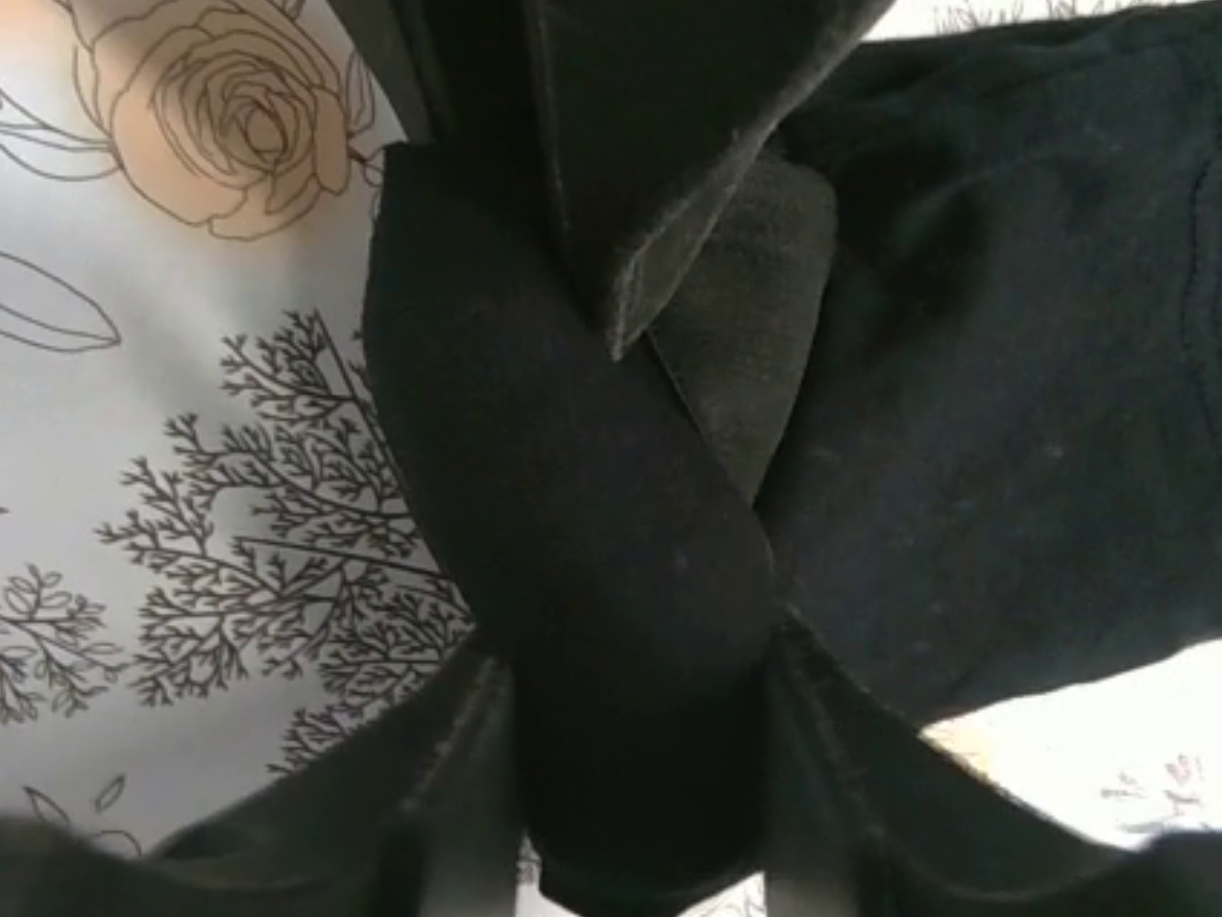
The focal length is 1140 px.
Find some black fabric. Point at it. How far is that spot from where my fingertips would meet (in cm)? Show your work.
Where the fingertips would meet: pixel (644, 634), depth ≈ 14.9 cm
Black fabric: pixel (1047, 477), depth ≈ 16.4 cm
Ahead = object depth - fingertip depth = 16.4 - 14.9 = 1.5 cm
Right of the fingertips ≈ 5.8 cm
Down from the fingertips ≈ -2.1 cm
Total distance = sqrt(ahead^2 + right^2 + down^2) = sqrt(1.5^2 + 5.8^2 + (-2.1)^2) = 6.3 cm
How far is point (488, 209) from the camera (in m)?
0.105
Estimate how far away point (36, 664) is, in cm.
13.0
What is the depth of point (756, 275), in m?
0.138
